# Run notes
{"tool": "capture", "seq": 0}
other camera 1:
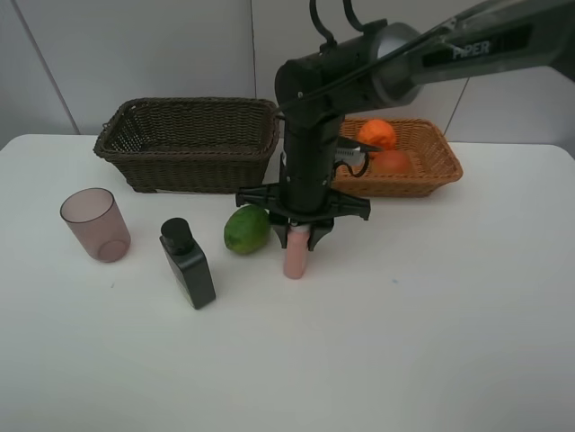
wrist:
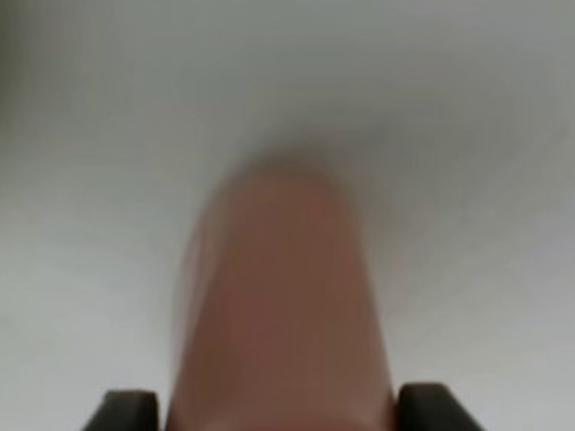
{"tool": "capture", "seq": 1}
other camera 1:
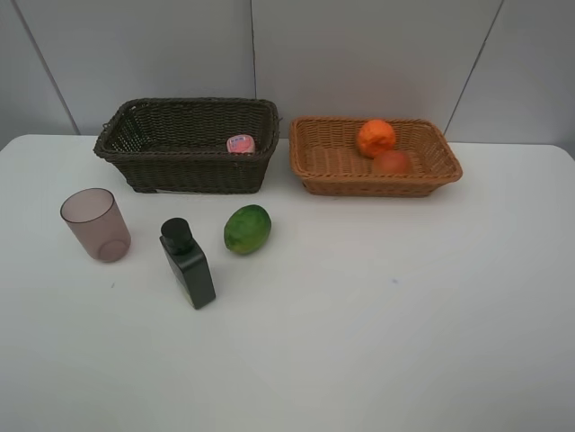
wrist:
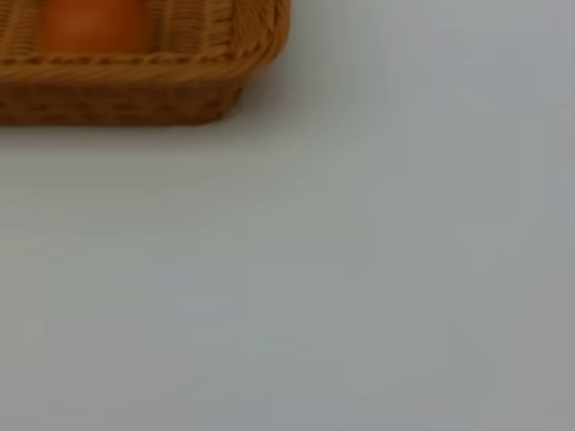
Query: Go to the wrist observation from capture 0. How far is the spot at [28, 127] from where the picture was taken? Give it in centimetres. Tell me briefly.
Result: Its depth is about 16.8 centimeters.
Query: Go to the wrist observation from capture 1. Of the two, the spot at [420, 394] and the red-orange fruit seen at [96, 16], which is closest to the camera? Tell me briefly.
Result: I'd say the spot at [420, 394].
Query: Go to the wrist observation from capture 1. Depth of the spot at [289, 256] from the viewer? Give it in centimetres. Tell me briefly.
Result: Maybe 48.6 centimeters.
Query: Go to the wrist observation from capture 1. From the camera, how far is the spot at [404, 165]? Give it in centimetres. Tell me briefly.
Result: 53.1 centimeters, roughly.
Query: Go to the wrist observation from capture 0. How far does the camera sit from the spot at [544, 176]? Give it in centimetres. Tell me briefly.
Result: Close to 17.2 centimeters.
